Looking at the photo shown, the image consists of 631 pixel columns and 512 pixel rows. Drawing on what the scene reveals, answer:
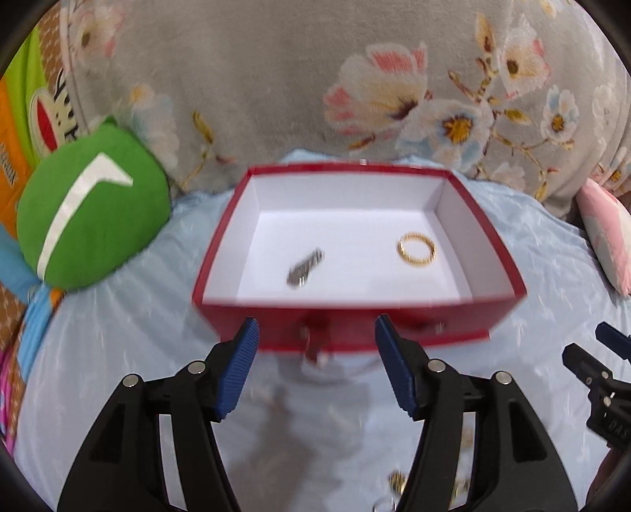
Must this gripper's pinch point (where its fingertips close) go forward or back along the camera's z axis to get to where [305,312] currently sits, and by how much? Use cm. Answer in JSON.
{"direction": "forward", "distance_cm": 5.3}

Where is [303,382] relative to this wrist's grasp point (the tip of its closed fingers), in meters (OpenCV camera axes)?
(-0.011, 0.091, 0.087)

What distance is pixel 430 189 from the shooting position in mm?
365

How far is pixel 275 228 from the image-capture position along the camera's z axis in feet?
1.256

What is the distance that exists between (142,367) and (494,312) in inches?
15.56

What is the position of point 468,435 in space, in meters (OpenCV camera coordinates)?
(0.150, 0.176, 0.152)

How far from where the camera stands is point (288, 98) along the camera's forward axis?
339 mm

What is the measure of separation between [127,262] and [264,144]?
13.29 inches

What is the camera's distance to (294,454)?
0.161 metres

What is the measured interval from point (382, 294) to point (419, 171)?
207 millimetres

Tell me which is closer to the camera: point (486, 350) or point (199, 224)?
point (486, 350)

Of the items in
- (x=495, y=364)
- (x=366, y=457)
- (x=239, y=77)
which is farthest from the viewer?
(x=239, y=77)

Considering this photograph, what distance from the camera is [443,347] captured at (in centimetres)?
23.6

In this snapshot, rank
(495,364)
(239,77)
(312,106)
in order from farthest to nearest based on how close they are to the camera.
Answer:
1. (312,106)
2. (239,77)
3. (495,364)

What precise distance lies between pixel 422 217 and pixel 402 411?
31.2cm

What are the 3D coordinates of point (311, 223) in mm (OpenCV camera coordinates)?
(-7, -52, 386)

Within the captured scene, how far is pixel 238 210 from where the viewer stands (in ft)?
1.012

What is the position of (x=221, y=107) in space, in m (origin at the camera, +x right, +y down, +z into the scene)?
(-0.159, -0.251, 0.332)

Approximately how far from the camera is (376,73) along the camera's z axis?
11.68 inches

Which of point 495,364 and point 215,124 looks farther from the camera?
point 215,124

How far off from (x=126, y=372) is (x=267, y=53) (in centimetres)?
48.2

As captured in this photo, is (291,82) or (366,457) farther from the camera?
(291,82)

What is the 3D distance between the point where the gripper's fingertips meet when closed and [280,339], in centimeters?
11.2

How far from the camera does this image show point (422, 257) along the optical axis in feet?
1.073

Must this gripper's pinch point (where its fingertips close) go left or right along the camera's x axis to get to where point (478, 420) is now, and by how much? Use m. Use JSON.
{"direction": "right", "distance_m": 0.055}

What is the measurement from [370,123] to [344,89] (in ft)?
0.266

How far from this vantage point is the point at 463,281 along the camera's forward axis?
29.7 cm
